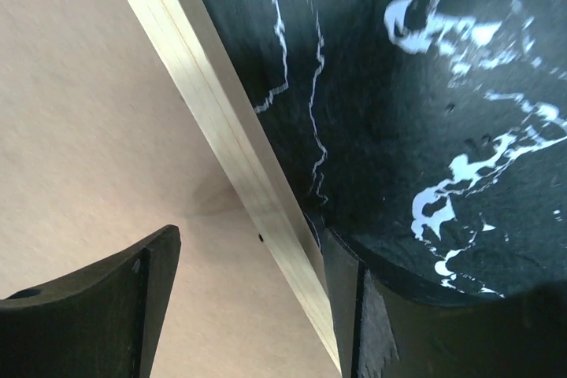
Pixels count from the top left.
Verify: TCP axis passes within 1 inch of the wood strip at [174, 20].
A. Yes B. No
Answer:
B
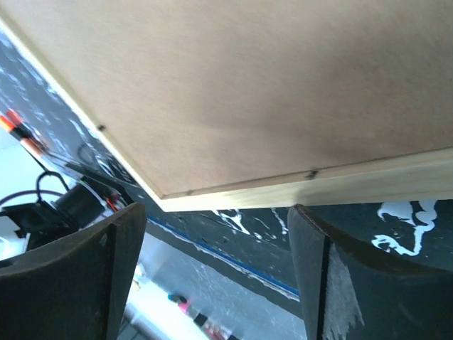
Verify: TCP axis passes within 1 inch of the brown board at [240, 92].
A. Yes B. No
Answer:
B
